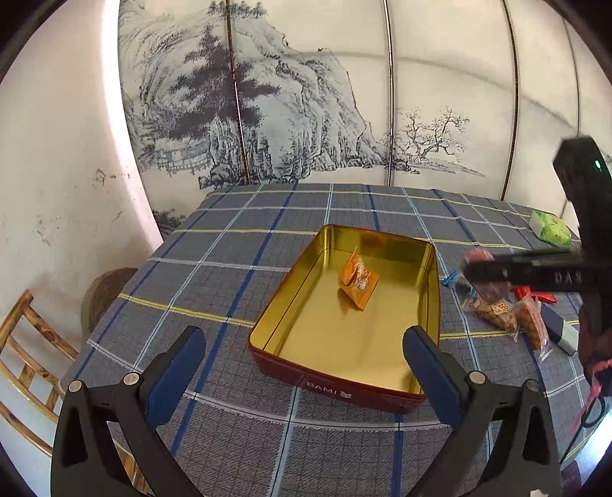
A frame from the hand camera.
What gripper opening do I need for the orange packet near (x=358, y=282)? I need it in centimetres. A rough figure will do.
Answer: 6 centimetres
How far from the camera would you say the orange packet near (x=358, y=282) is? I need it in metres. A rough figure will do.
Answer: 0.30 metres
